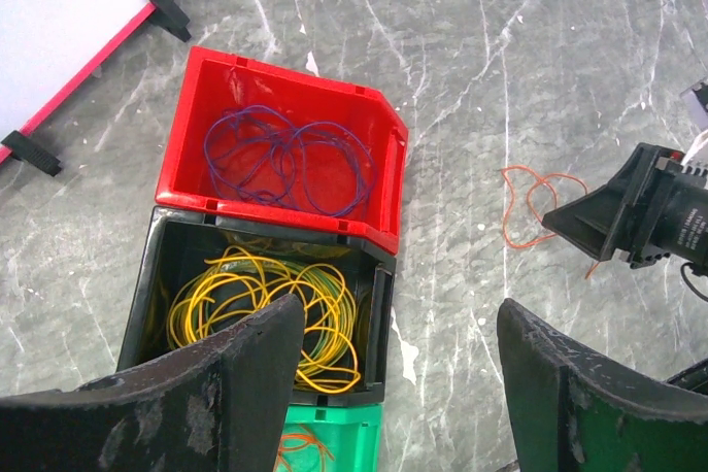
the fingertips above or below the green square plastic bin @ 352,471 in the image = above
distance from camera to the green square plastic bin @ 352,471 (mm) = 338
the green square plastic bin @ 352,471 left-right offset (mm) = left 43
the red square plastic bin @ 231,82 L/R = left
